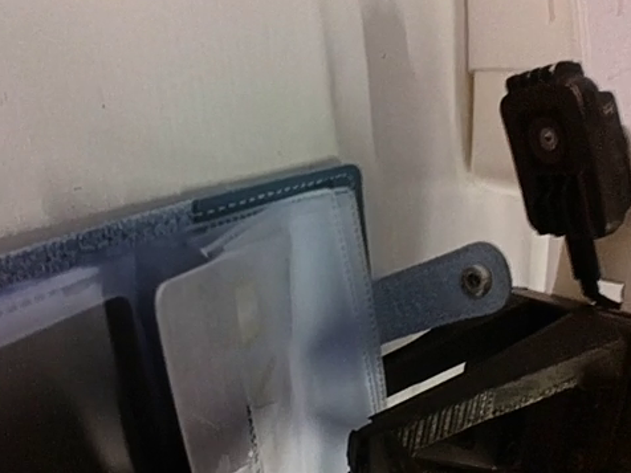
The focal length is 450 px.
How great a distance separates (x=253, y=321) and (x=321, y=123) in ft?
0.180

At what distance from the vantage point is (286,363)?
0.325 feet

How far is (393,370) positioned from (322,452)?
32 mm

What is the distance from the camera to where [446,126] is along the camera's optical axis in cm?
19.4

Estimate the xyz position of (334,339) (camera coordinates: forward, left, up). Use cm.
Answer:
(11.0, -0.5, -2.6)

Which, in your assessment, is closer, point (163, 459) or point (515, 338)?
point (163, 459)

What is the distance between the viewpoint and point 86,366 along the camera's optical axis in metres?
0.067

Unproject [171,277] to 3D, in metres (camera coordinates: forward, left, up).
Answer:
(0.079, 0.026, -0.008)

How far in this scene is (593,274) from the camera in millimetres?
132

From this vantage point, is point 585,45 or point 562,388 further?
point 585,45

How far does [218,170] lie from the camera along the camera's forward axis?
8.9 centimetres

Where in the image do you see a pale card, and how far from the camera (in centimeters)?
(240, 375), 8.7 centimeters

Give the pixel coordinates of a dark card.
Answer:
(12, 428)

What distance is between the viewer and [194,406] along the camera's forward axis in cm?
7.6

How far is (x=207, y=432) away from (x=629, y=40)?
646 millimetres

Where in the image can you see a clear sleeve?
[317,309]

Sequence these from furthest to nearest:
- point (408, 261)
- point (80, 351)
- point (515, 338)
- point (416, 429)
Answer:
point (408, 261) → point (515, 338) → point (416, 429) → point (80, 351)

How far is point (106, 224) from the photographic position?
69mm

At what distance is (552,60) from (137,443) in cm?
22.2

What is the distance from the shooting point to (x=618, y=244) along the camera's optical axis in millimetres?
129
